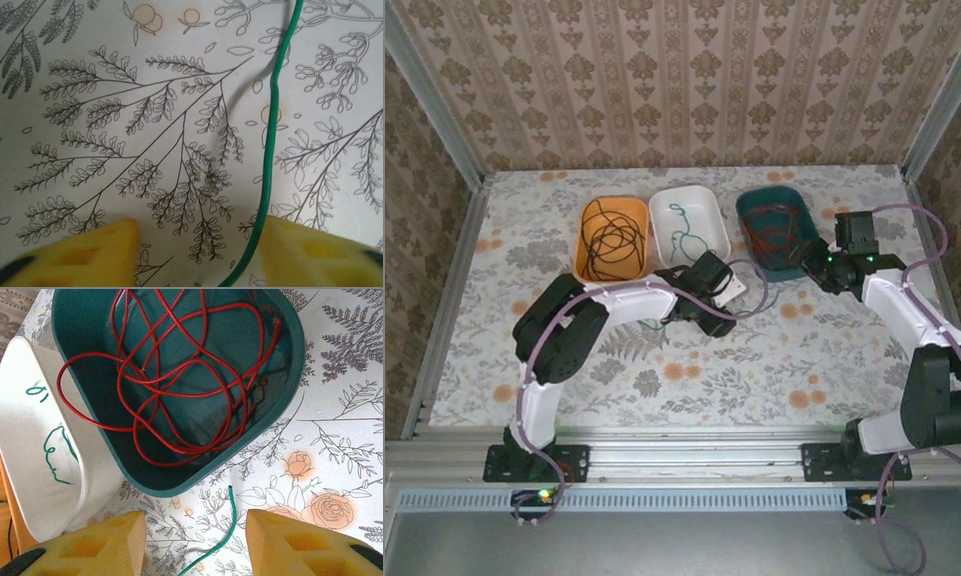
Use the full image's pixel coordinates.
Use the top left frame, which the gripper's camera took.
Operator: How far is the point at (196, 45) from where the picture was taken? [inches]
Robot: The depth is 3.9 inches.
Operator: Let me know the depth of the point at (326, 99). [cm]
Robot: Somewhere near 10.2 centimeters.
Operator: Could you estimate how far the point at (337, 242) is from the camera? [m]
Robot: 0.068 meters from the camera.
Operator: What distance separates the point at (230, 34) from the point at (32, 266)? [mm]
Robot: Straight line: 106 millimeters.
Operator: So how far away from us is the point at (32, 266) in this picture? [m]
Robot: Estimated at 0.060 meters.
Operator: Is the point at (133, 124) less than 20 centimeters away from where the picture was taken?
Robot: Yes.
